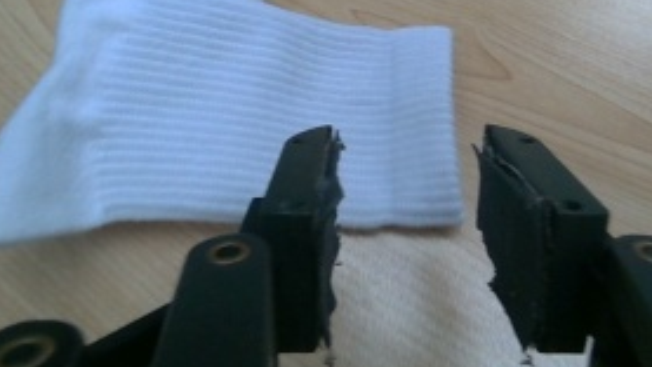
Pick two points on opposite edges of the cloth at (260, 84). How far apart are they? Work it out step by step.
Actual size ≈ 12.1 cm
Opposite edges: (29, 95), (450, 76)
Size in the image = √((450 − 29)² + (95 − 76)²) = 421 px
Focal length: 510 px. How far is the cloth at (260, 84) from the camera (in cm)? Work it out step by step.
Depth = focal length × actual size / size in the image = 510 × 12.1 / 421 = 14.7 cm
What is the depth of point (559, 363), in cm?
13.3
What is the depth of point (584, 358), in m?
0.134
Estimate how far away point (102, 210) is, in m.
0.137
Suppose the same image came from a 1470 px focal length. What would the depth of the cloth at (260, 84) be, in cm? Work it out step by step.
Depth = focal length × actual size / size in the image = 1470 × 12.1 / 421 = 42.2 cm
